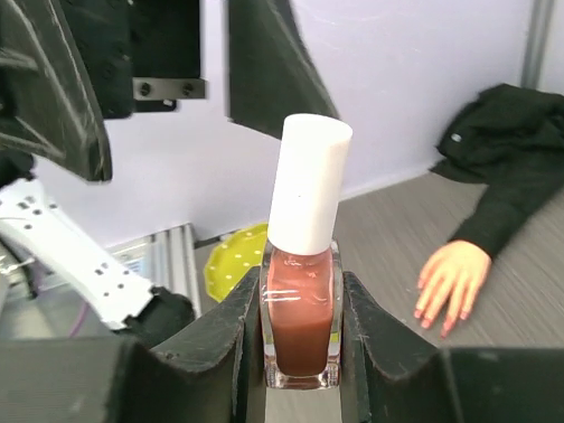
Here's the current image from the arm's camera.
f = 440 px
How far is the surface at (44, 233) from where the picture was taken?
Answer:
Around 49.2 centimetres
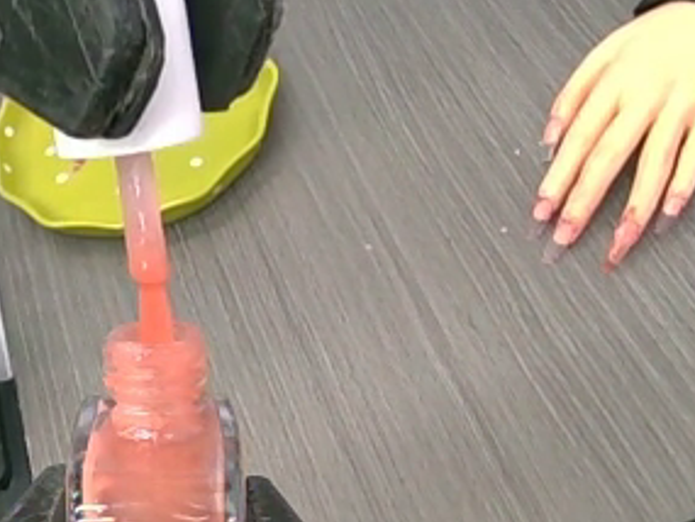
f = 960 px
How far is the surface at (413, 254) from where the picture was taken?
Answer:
Around 54.2 centimetres
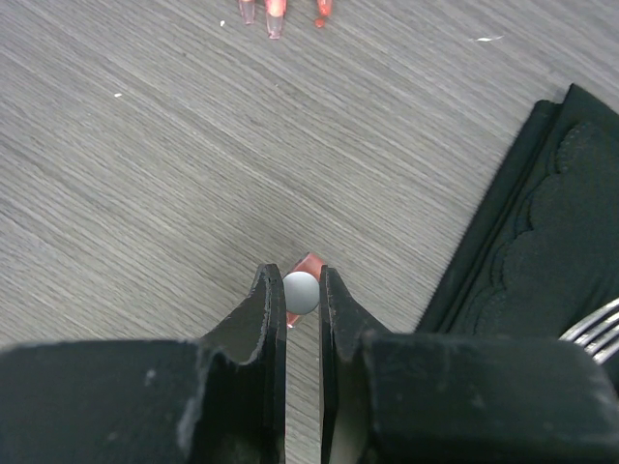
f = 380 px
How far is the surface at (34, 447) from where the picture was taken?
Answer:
Around 2.9 centimetres
